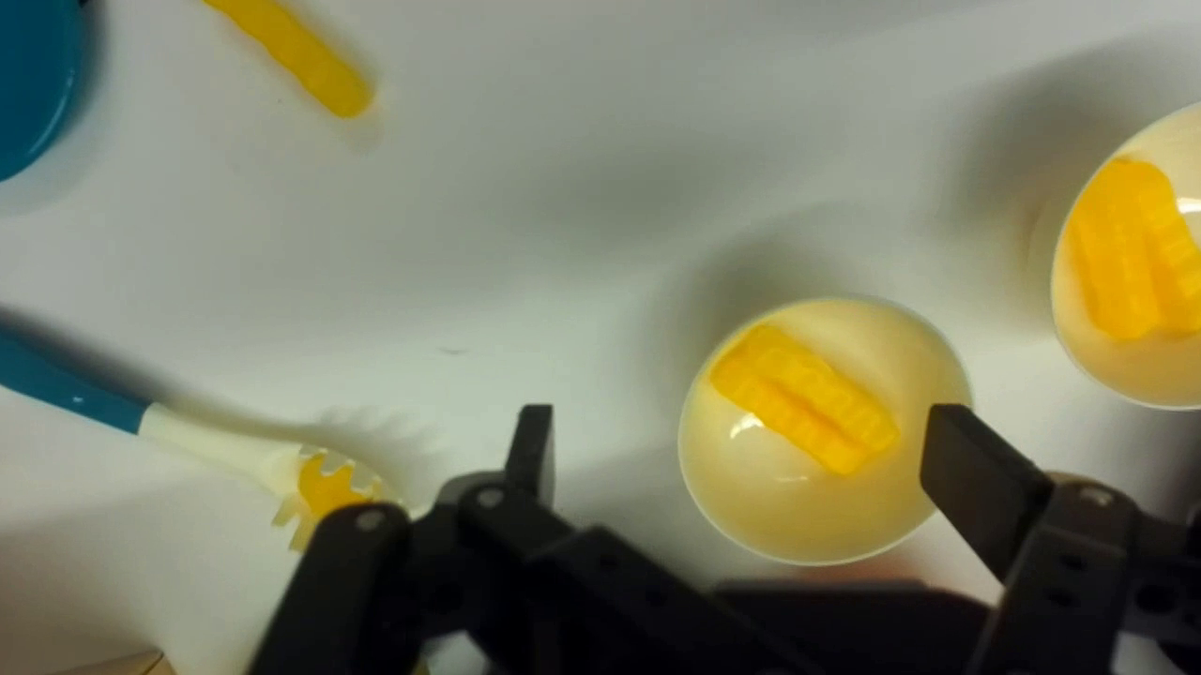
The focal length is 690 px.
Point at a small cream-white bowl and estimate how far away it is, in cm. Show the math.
Pixel: (811, 517)
Edge pixels: (774, 558), (863, 298)
Span in pixels = √((863 - 774)² + (558 - 298)²) = 275 px
Actual span ≈ 8.4 cm
Depth = focal length · actual span / span in pixels = 690 · 8.4 / 275 = 21.1 cm
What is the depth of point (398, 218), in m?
0.212
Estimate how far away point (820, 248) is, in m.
0.213
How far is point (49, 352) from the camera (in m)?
0.226
